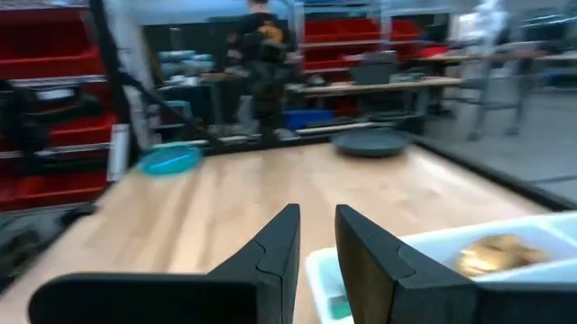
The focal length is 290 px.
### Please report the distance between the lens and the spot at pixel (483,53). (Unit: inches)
Approximately 136.5 in.

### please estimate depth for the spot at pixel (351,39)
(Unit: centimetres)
Approximately 375.6 cm.

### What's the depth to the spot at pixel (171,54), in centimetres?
Approximately 267.2 cm.

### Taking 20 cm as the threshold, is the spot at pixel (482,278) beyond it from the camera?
Yes.

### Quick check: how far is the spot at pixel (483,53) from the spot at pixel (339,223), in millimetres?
Approximately 4292 mm.

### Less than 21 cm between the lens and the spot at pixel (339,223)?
Yes.

